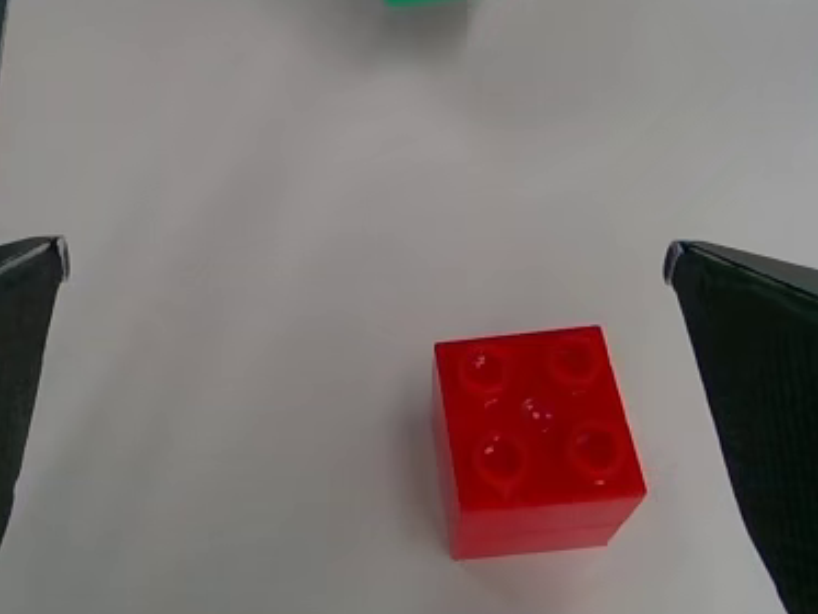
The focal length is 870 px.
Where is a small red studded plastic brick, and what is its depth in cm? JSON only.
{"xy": [538, 461], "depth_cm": 13.8}
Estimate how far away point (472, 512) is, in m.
0.136
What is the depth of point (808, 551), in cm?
7.4
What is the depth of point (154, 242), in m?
0.215
